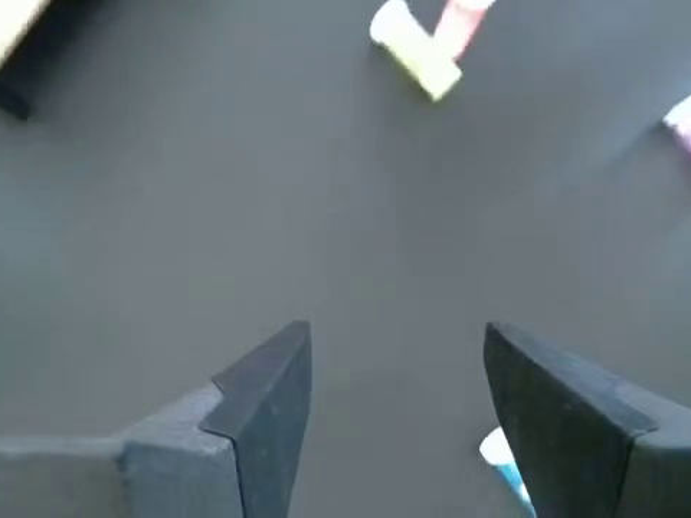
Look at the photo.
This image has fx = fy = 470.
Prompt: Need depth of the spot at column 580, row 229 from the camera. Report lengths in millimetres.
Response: about 298 millimetres

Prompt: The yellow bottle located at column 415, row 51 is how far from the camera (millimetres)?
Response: about 298 millimetres

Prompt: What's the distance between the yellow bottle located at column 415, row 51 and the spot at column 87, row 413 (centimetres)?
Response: about 28.1 centimetres

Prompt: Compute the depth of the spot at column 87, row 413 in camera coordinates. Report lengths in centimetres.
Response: about 23.4 centimetres

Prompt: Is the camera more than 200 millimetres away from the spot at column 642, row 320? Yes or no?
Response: yes

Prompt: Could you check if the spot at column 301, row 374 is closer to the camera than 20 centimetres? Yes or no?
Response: yes

